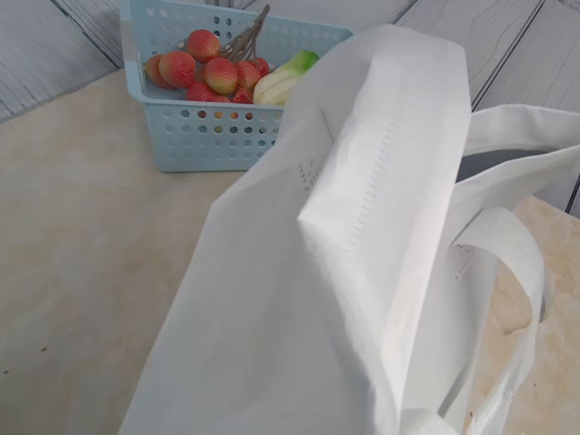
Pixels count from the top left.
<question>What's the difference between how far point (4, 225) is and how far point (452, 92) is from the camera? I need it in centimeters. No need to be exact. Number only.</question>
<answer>23</answer>
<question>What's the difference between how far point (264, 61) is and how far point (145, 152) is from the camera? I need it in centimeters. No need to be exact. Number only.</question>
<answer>9</answer>
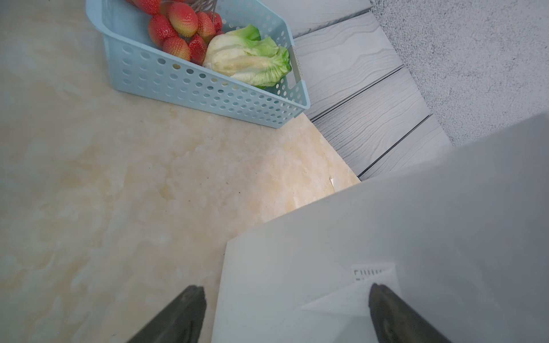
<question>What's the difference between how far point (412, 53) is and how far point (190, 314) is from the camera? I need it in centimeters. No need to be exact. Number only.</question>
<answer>34</answer>
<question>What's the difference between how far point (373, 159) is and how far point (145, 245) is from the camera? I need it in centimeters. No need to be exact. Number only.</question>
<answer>38</answer>
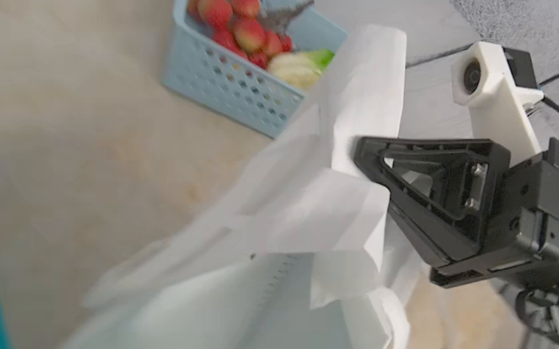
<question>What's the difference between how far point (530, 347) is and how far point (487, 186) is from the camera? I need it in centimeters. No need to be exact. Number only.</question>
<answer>38</answer>
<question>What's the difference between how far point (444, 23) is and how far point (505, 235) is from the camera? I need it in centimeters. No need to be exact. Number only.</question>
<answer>49</answer>
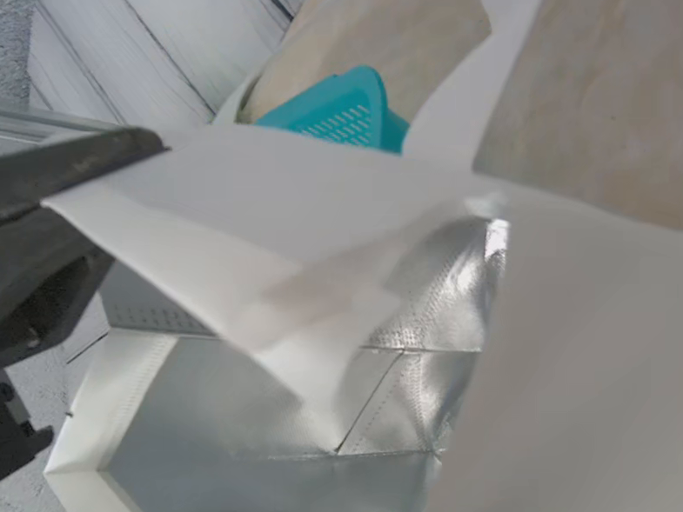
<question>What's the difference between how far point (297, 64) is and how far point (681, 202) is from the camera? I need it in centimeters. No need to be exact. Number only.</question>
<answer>42</answer>
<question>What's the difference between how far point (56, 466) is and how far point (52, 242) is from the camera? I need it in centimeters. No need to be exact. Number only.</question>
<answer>7</answer>
